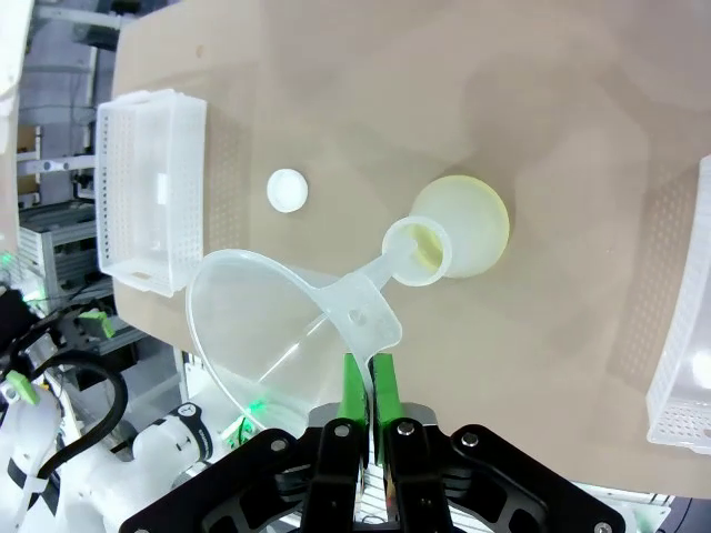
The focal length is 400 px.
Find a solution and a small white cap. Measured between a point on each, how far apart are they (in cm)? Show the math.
Solution: at (479, 222), depth ≈ 34.2 cm
Small white cap: at (287, 190), depth ≈ 48.6 cm
Gap across the image ≈ 20.2 cm
Depth gap = 48.6 - 34.2 = 14.4 cm
Straight-line distance = √(gap across the image² + depth gap²) = √(20.2² + 14.4²) = 24.8 cm
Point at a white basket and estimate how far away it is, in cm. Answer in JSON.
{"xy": [151, 190], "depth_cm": 60.9}
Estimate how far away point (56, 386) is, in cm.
131.7
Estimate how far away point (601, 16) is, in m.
0.29
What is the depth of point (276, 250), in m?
0.52
